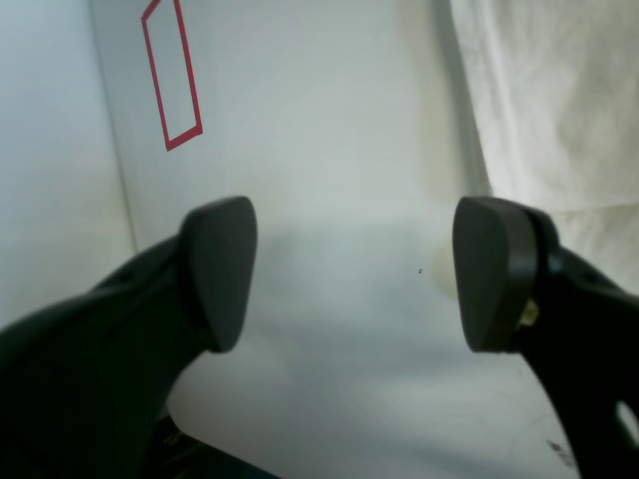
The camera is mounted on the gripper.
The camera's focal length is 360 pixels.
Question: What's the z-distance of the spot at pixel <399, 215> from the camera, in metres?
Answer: About 0.237 metres

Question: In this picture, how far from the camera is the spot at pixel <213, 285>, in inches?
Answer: About 3.6 inches

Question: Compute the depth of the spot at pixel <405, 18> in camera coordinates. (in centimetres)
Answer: About 22.0 centimetres

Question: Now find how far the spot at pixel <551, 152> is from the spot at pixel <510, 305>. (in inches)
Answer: About 5.2 inches

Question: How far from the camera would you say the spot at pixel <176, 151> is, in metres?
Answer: About 0.470 metres

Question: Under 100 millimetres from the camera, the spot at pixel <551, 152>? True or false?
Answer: False

